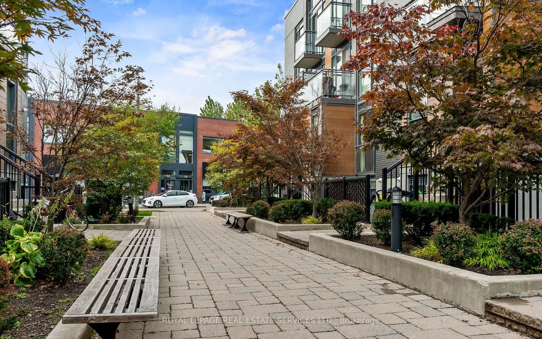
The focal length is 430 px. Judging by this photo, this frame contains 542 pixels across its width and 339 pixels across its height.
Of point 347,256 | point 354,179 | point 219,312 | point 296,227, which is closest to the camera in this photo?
point 219,312

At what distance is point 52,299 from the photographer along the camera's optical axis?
15.6 ft

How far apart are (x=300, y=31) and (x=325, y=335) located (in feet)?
85.4

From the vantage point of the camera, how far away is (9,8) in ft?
11.7

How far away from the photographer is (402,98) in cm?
714

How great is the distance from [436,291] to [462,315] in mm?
672

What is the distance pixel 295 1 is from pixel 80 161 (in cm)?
2308

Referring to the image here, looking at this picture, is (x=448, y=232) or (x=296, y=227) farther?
(x=296, y=227)

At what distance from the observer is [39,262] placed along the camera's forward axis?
5184 mm

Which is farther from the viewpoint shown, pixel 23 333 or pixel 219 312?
pixel 219 312

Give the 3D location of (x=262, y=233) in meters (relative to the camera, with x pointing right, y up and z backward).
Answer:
(-0.26, -2.00, -13.45)

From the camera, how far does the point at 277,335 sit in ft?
12.8

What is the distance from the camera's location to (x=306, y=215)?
13.9 metres

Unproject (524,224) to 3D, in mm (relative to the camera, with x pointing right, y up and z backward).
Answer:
(3026, -661, -5098)

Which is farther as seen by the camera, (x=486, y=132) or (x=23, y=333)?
(x=486, y=132)

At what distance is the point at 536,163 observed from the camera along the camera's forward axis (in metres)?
6.04

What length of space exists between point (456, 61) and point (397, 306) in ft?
13.4

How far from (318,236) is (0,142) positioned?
12314mm

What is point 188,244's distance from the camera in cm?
1059

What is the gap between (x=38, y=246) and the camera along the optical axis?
17.6 feet

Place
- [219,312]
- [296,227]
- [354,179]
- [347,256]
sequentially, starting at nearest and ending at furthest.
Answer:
[219,312] → [347,256] → [296,227] → [354,179]

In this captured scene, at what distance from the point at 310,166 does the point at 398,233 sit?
7611mm

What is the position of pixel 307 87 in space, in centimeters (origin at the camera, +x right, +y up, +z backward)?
(192, 426, -2234)
